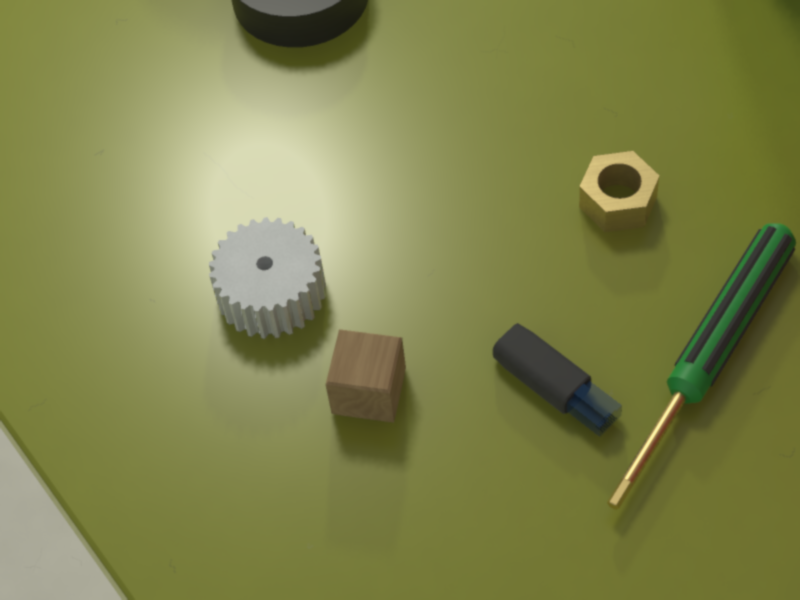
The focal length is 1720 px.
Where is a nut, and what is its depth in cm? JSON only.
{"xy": [624, 175], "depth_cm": 64.5}
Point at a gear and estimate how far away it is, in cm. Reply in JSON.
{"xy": [267, 277], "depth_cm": 61.6}
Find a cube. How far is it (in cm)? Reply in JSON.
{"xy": [366, 375], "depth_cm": 58.7}
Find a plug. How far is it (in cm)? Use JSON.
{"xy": [555, 378], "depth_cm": 59.4}
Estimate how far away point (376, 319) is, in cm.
62.6
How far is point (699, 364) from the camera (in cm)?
59.0
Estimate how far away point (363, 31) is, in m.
0.701
